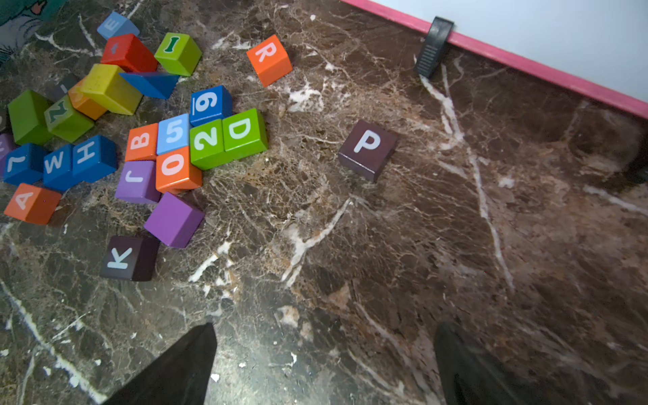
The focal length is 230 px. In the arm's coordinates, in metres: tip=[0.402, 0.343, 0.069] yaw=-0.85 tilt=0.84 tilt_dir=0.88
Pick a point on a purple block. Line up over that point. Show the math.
Purple block: at (136, 187)
Going straight down, the gripper lands at: (335, 325)
Offset right in the image ≈ -0.156 m
Offset up in the image ≈ 0.091 m
Image right, in the arm's axes = (cos(yaw), sin(yaw)) = (cos(-0.85), sin(-0.85)) = (0.660, -0.751)
Image up, in the arm's axes = (-sin(yaw), cos(yaw)) = (0.751, 0.660)
Move = offset right × image right + offset up × image up = -0.156 × (0.660, -0.751) + 0.091 × (0.751, 0.660) = (-0.035, 0.177) m
Target = tip + move = (0.402, 0.343) + (-0.035, 0.177) = (0.367, 0.520) m
Length of the move = √((-0.035)² + 0.177²) = 0.180 m
Lined up before the move (within 0.02 m)? 0.180 ≥ 0.02, so no
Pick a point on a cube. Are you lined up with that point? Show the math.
Cube: at (179, 54)
Going straight down, the gripper lands at: (335, 325)
Offset right in the image ≈ -0.139 m
Offset up in the image ≈ 0.211 m
Image right, in the arm's axes = (cos(yaw), sin(yaw)) = (cos(-0.85), sin(-0.85)) = (0.660, -0.751)
Image up, in the arm's axes = (-sin(yaw), cos(yaw)) = (0.751, 0.660)
Move = offset right × image right + offset up × image up = -0.139 × (0.660, -0.751) + 0.211 × (0.751, 0.660) = (0.067, 0.244) m
Target = tip + move = (0.402, 0.343) + (0.067, 0.244) = (0.469, 0.587) m
Length of the move = √(0.067² + 0.244²) = 0.253 m
Lined up (within 0.02 m)? 0.253 ≥ 0.02, so no
